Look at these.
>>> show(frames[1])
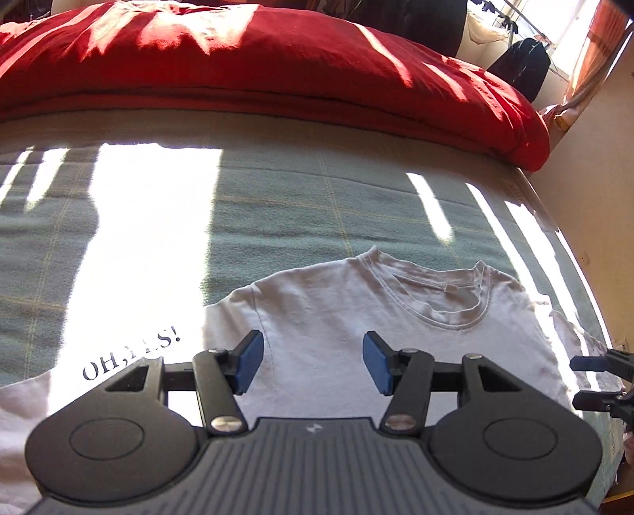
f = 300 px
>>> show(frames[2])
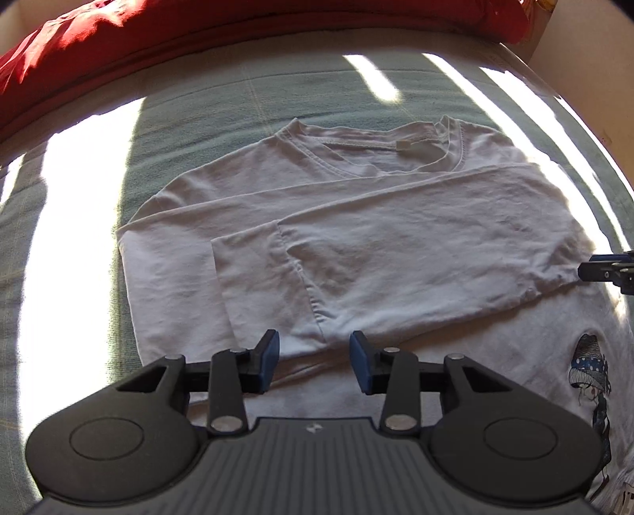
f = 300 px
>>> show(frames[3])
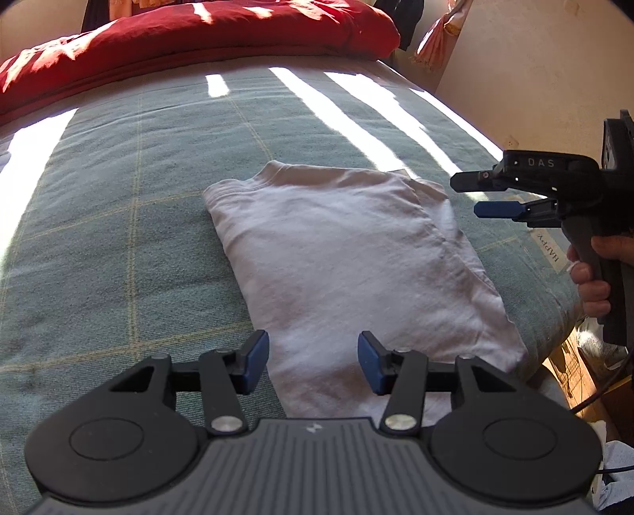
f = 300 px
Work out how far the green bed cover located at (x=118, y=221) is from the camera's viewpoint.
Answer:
10 in
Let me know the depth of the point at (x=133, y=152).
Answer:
12 in
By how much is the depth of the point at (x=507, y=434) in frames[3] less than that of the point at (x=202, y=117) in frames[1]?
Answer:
13 in
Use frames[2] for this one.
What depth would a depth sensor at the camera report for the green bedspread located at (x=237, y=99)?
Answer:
12 in
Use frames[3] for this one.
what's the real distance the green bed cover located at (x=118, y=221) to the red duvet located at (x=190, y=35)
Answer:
22 in
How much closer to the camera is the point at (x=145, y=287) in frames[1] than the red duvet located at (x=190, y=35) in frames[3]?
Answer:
11 in
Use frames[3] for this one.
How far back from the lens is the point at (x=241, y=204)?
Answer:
10 in
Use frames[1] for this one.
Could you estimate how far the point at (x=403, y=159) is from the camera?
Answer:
19 in
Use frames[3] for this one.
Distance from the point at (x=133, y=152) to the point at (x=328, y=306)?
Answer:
13 in
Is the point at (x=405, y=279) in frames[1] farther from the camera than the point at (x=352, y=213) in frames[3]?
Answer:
yes
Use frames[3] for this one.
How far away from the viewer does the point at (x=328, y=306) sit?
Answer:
8 in
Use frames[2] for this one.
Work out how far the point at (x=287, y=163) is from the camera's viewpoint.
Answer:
10 in
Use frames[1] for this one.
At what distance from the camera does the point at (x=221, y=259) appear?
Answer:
10 in
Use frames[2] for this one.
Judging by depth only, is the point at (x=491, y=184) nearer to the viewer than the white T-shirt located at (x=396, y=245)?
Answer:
no
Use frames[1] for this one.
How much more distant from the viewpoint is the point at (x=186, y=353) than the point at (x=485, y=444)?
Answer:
6 in
